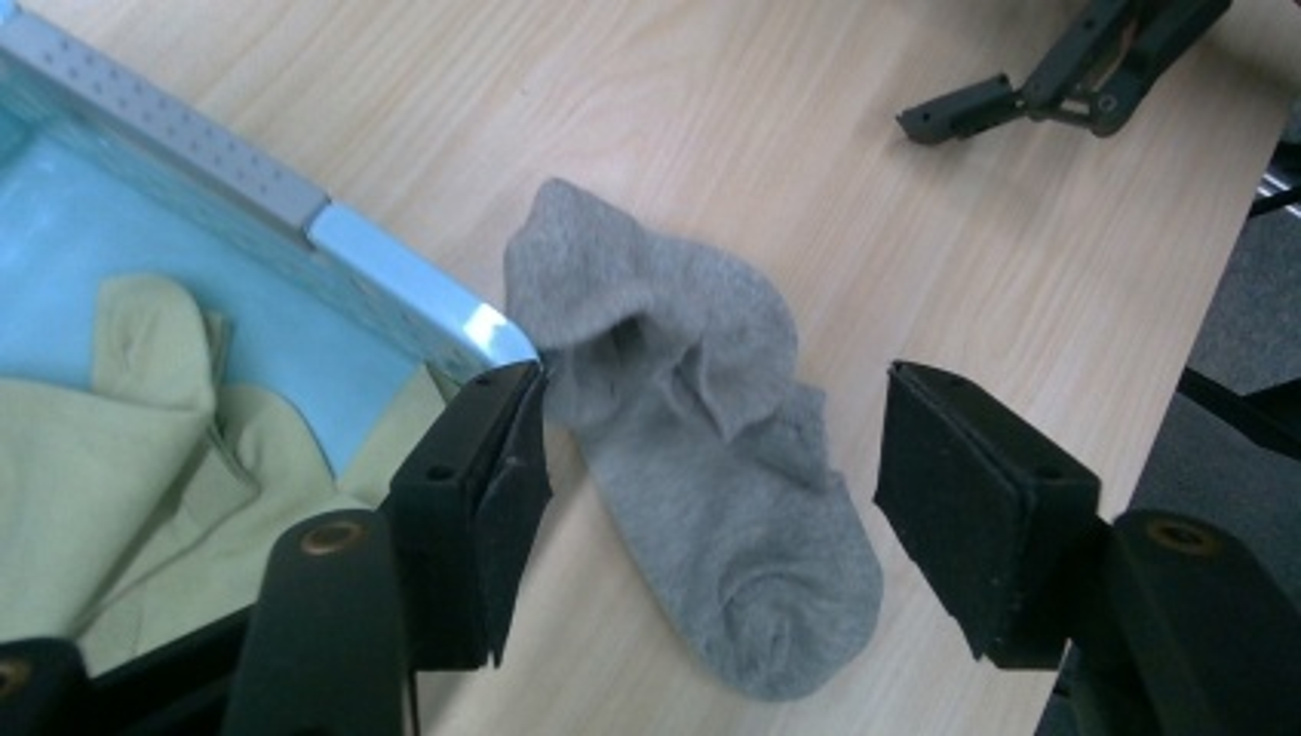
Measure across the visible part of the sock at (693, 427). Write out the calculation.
Actual span ≈ 7.6 cm
Endpoints: (595, 484), (795, 370)
Apparent span = √((795 − 595)² + (484 − 370)²) = 230 px
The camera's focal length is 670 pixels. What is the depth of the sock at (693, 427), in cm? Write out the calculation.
Distance = focal length × actual span ÷ apparent span = 670 × 7.6 ÷ 230 = 22.1 cm
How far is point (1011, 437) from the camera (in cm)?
7.7
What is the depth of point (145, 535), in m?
0.193
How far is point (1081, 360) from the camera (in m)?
0.264
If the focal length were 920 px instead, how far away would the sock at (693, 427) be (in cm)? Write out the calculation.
Distance = focal length × actual span ÷ apparent span = 920 × 7.6 ÷ 230 = 30.4 cm
